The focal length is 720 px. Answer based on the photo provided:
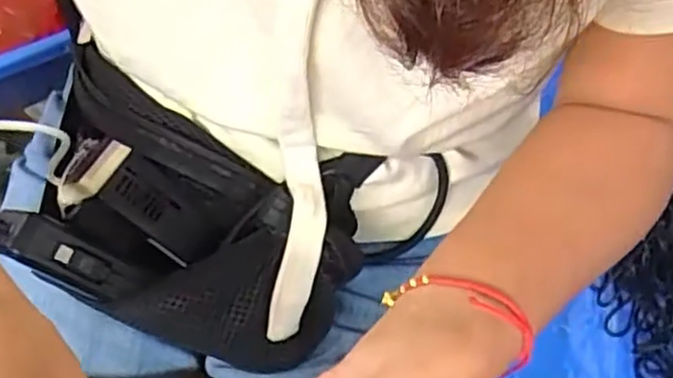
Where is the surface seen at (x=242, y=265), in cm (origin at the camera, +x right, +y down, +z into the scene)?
(-4.8, 3.9, 36.1)

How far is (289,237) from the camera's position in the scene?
0.334m

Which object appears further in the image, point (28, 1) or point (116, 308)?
point (28, 1)

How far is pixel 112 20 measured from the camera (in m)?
0.315

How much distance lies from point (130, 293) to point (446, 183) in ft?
0.589

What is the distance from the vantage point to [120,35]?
320 mm

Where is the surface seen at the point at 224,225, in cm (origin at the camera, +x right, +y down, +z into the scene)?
(-5.9, 1.9, 37.3)

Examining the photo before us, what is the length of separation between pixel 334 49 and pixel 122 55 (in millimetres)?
117

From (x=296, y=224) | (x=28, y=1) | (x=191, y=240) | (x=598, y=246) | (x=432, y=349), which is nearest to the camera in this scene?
(x=432, y=349)

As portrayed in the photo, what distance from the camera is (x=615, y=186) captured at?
1.001 ft

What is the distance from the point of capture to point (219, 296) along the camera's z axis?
363mm

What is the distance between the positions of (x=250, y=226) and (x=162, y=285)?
54mm

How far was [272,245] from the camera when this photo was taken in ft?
1.185

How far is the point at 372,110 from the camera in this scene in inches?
11.82

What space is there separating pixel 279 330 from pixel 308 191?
3.20 inches

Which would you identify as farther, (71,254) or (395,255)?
(395,255)

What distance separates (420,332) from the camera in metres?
0.230

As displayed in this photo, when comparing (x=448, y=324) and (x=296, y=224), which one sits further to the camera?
(x=296, y=224)

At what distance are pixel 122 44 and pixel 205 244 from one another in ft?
0.370

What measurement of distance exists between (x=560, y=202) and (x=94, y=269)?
8.61 inches

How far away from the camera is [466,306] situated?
24.0cm

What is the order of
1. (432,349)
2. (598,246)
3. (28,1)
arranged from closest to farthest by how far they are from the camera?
(432,349) → (598,246) → (28,1)

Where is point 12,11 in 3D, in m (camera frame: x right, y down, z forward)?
(-0.274, -0.150, 0.598)
